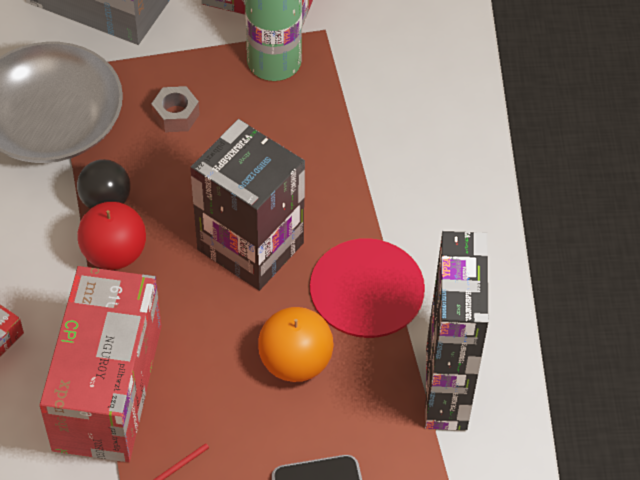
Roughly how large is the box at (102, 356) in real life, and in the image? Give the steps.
Real span: about 15.5 cm
Edge pixels: (79, 454), (122, 272)
Apparent span = sqrt((122 - 79)^2 + (454 - 272)^2) = 187 px
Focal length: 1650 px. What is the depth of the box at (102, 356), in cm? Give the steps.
Depth = focal length * real span / apparent span = 1650 * 15.5 / 187 = 136.8 cm
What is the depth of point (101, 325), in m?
1.349
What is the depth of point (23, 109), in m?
1.572
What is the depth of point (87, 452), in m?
1.367
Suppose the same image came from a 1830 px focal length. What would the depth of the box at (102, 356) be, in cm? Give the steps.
Depth = focal length * real span / apparent span = 1830 * 15.5 / 187 = 151.7 cm
